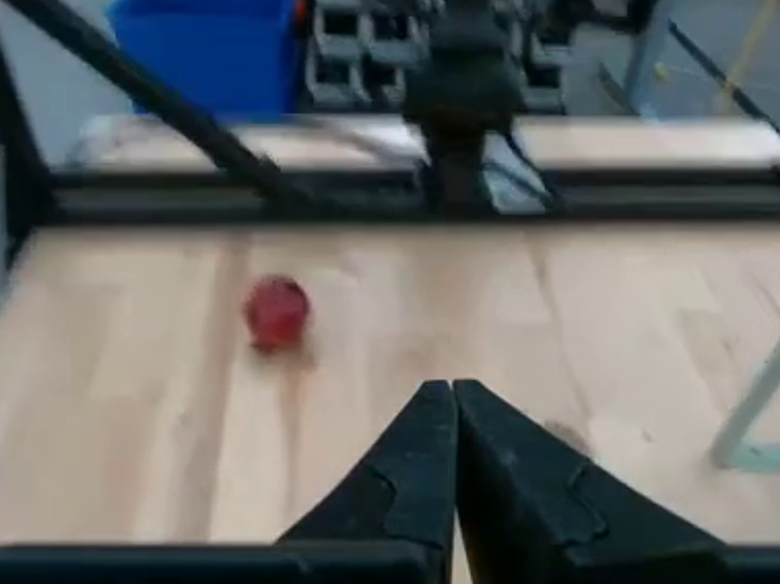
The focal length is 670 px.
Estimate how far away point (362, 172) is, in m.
0.600
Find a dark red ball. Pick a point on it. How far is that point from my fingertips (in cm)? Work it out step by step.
Where the fingertips would meet: pixel (448, 404), depth: about 10.9 cm
Dark red ball: pixel (277, 308), depth: about 45.0 cm
Ahead = object depth - fingertip depth = 45.0 - 10.9 = 34.1 cm
Right of the fingertips: about -8.3 cm
Down from the fingertips: about -0.6 cm
Total distance = sqrt(ahead^2 + right^2 + down^2) = sqrt(34.1^2 + (-8.3)^2 + (-0.6)^2) = 35.1 cm
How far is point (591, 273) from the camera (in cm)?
54.1
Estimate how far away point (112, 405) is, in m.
0.427
